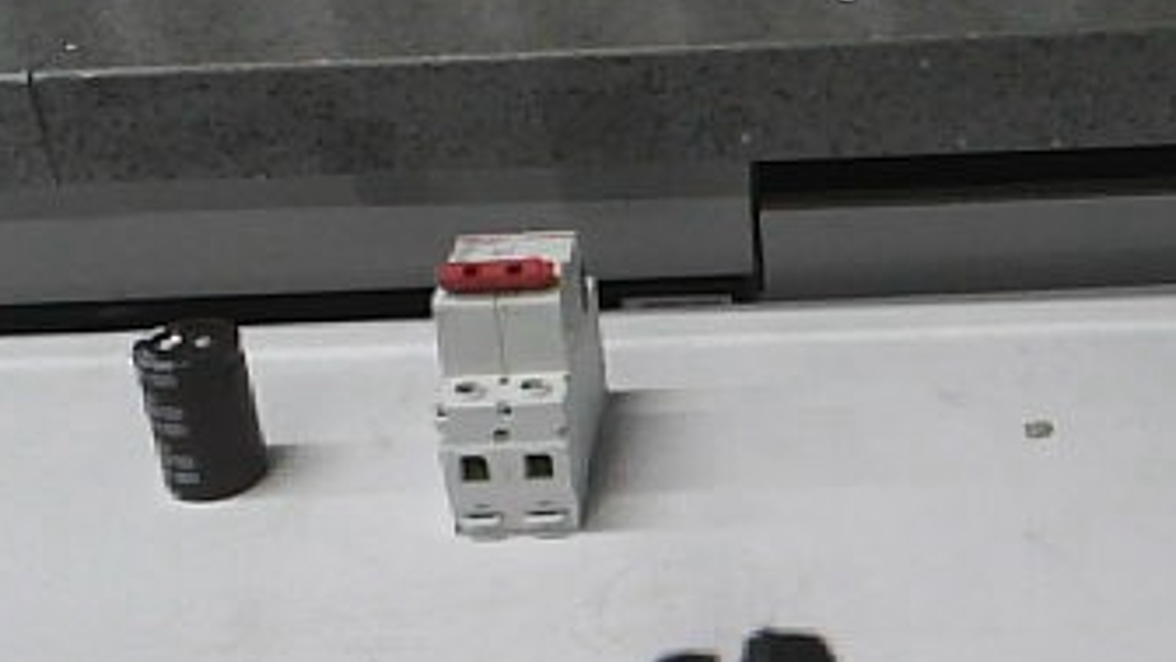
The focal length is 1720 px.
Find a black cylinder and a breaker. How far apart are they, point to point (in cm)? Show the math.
Black cylinder: pixel (194, 373), depth ≈ 48.6 cm
Breaker: pixel (512, 309), depth ≈ 46.0 cm
Offset across the image ≈ 9.4 cm
Depth offset = 48.6 - 46.0 = 2.6 cm
Distance = sqrt(offset across the image^2 + depth offset^2) = sqrt(9.4^2 + 2.6^2) = 9.8 cm
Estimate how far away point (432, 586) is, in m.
0.456
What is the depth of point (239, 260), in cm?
59.6
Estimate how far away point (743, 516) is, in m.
0.477
